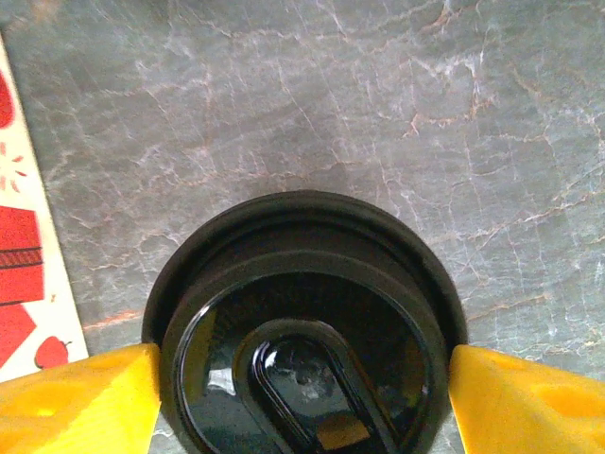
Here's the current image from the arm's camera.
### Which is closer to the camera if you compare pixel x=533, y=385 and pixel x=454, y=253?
pixel x=533, y=385

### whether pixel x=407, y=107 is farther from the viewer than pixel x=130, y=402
yep

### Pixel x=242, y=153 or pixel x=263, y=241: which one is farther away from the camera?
pixel x=242, y=153

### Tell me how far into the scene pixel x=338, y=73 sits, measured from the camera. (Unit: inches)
7.3 in

